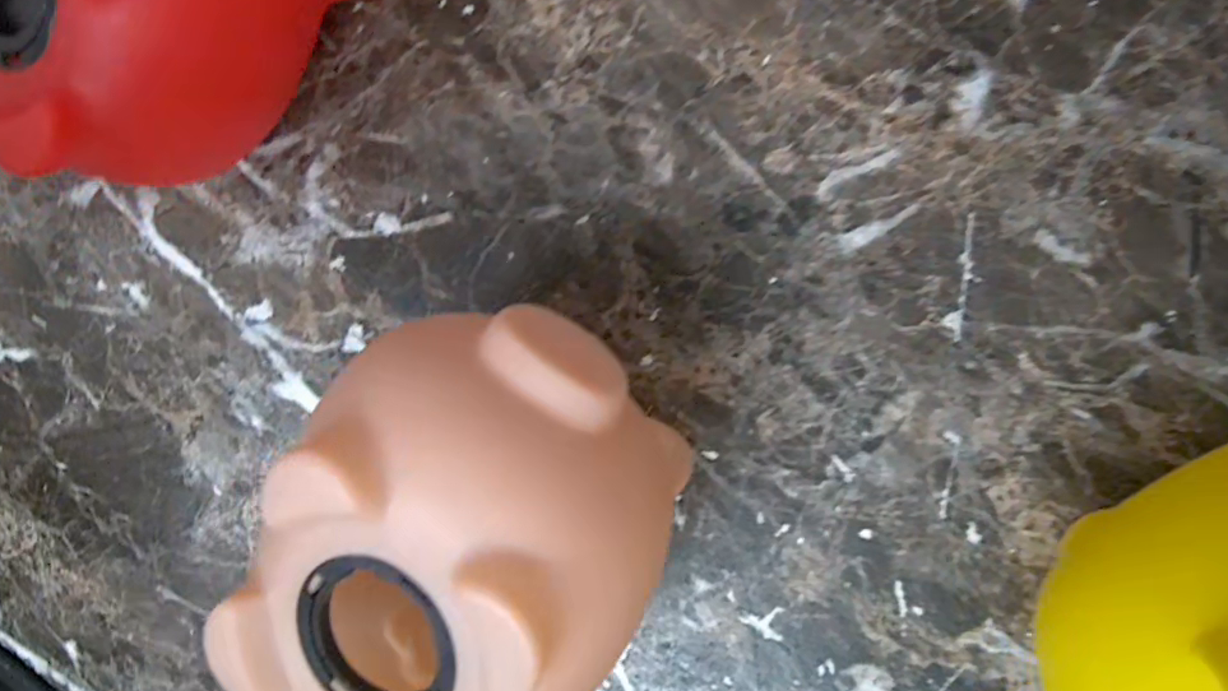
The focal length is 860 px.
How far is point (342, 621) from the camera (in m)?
0.215
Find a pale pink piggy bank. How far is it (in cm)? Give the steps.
Position in the image: (469, 501)
Opposite edges: (310, 420), (597, 686)
Size in the image = √((597 − 310)² + (686 − 420)²) = 391 px
True size ≈ 8.8 cm
Depth = focal length × true size ÷ size in the image = 860 × 8.8 ÷ 391 = 19.4 cm
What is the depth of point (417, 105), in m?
0.287
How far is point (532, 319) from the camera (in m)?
0.210
